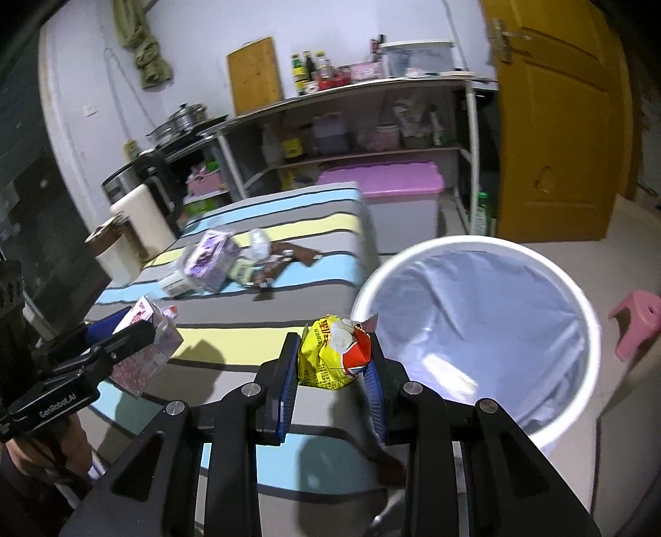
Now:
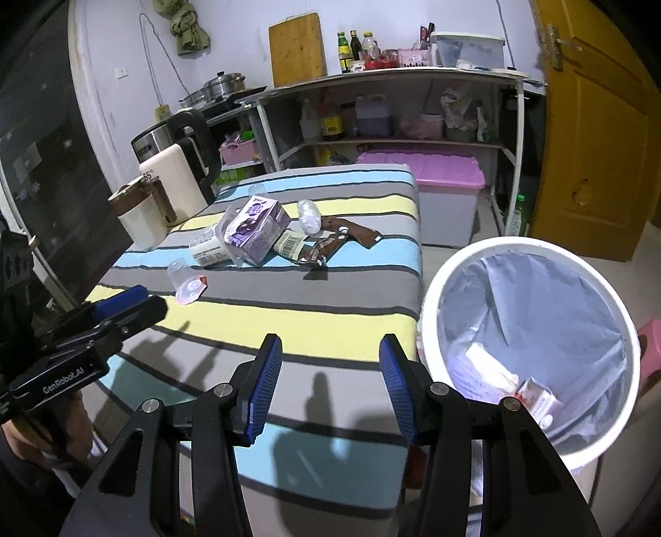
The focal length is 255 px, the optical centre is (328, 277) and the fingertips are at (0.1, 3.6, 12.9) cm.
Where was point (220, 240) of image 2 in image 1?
[182, 273]
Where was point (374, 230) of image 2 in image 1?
[314, 249]
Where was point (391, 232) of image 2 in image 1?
[330, 249]
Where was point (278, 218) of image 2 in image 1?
[230, 249]
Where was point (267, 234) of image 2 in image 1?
[221, 264]
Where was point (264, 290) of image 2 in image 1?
[221, 313]
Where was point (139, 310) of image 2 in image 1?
[126, 335]
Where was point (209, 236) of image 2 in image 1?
[173, 270]
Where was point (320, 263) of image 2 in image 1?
[264, 285]
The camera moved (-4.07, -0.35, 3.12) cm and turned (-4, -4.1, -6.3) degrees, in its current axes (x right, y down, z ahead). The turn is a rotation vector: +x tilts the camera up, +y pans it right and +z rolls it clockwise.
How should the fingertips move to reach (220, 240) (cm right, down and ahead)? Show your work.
Match in image 1: (182, 273)
Lens distortion: too large to triangulate
Depth by eye ~ 26.8 cm
Right of the camera ~ -12.2 cm
Down from the camera ~ -4.3 cm
From the fingertips = (right, down, depth) - fingertips = (-12.2, -4.3, 26.8) - (0.1, 3.6, 12.9) = (-12.3, -7.9, 13.9) cm
Between the fingers? no
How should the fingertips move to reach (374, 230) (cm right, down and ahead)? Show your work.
Match in image 1: (314, 249)
Lens distortion: small
Without the rotation = (314, 249) rotated by (4, 4.1, 6.3) degrees = (336, 230)
Parallax in x = 336 - 374 = -38 px
Pixels from centre = 336 - 328 = 8 px
Depth = (focal length * move right - pixels from centre * move ahead) / parallax = (255 * (-4.07) - 8 * 3.12) / (-38) = (-1037.85 - 24.96) / (-38) = -1062.81 / (-38) = 28.0 cm
Right of the camera ~ 5.1 cm
Down from the camera ~ -5.3 cm
From the fingertips = (right, down, depth) - fingertips = (5.1, -5.3, 28.0) - (0.1, 3.6, 12.9) = (5.0, -8.9, 15.1) cm
Between the fingers? no
